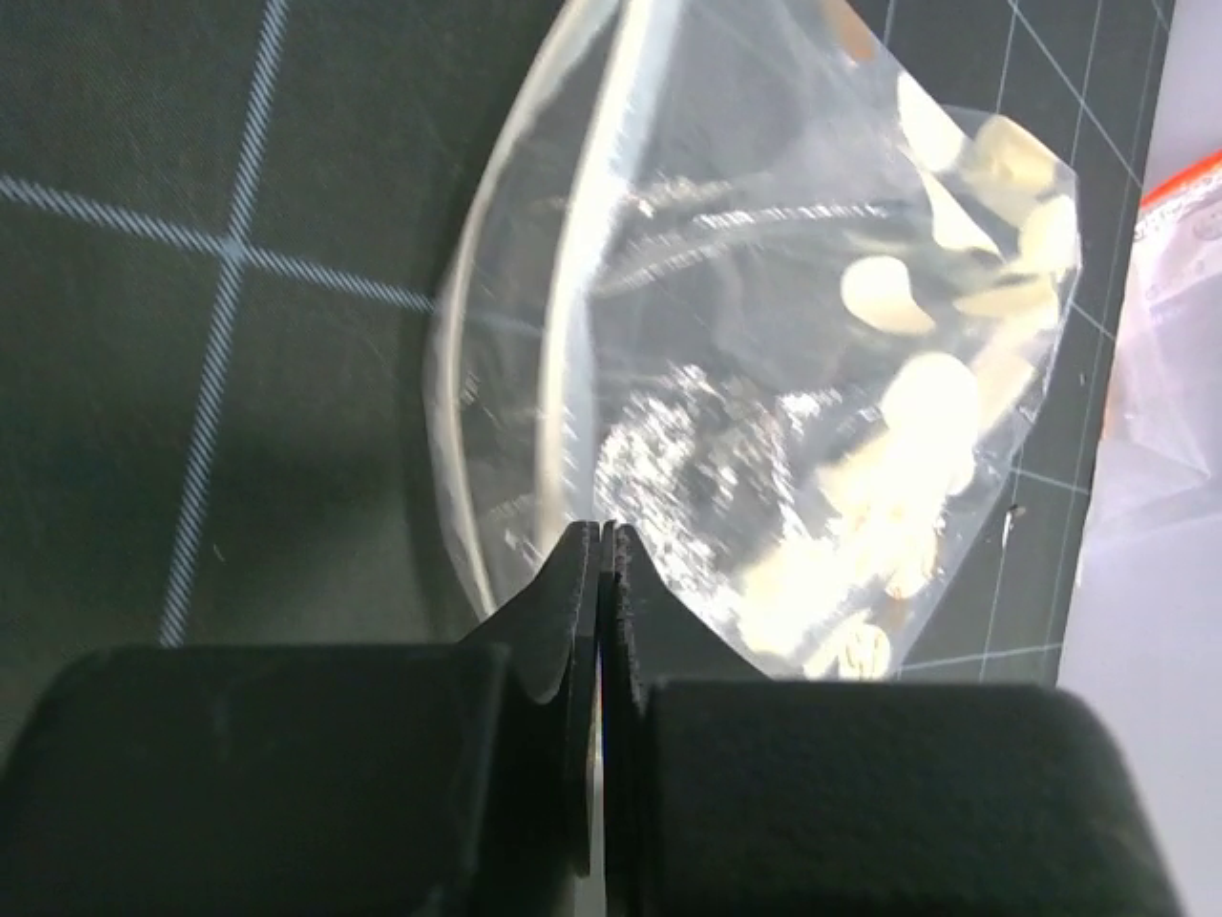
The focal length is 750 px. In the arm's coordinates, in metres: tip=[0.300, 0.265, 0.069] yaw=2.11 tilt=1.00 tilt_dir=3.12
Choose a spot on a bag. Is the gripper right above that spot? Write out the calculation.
Bag: pixel (749, 323)
Spot straight below the gripper: (470, 514)
Gap right in the picture ≈ 0.104 m
Gap up in the picture ≈ 0.054 m
Picture right, in the arm's axes = (cos(yaw), sin(yaw)) = (cos(2.11), sin(2.11)) = (-0.513, 0.858)
Picture up, in the arm's axes = (-sin(yaw), cos(yaw)) = (-0.858, -0.513)
Move = gap right × picture right + gap up × picture up = 0.104 × (-0.513, 0.858) + 0.054 × (-0.858, -0.513) = (-0.100, 0.062) m
Goal = tip + move = (0.300, 0.265) + (-0.100, 0.062) = (0.200, 0.327) m
Length of the move = √((-0.100)² + 0.062²) = 0.118 m
Lined up (within 0.02 m)? 0.118 ≥ 0.02, so no
